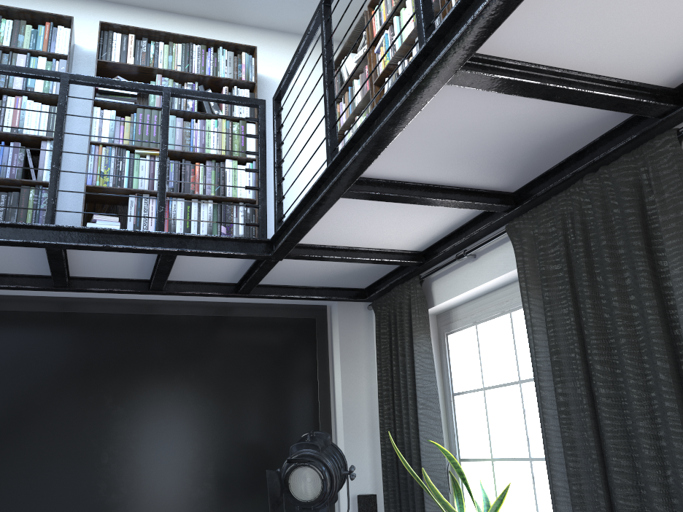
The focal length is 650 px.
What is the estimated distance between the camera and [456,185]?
2.73m

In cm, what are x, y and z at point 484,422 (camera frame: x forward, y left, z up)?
(338, -74, -85)

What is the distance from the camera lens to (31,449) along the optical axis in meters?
3.64

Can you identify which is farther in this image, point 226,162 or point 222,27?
point 222,27

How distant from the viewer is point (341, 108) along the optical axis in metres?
4.54

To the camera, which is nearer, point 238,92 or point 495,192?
point 495,192

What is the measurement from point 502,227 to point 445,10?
1.10m

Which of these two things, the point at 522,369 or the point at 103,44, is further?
the point at 103,44

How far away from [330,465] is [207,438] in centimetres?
110

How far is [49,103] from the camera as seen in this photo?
392 cm

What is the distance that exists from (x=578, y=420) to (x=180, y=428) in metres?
2.45

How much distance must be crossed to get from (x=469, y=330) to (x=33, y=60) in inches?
120

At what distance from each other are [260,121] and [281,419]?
189 cm

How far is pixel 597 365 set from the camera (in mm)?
2251

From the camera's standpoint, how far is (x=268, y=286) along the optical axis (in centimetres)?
421

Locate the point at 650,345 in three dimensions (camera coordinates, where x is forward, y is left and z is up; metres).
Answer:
(2.03, -0.96, -0.28)

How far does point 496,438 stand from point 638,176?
1.63 m

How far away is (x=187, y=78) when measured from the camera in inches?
167

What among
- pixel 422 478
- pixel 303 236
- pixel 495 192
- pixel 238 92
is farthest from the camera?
pixel 238 92

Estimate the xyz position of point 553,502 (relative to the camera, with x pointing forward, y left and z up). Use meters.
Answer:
(2.50, -0.80, -0.93)

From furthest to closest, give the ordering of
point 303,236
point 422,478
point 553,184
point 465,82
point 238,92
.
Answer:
point 238,92
point 422,478
point 303,236
point 553,184
point 465,82

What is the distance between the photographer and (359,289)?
4426mm

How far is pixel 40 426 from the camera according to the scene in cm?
369
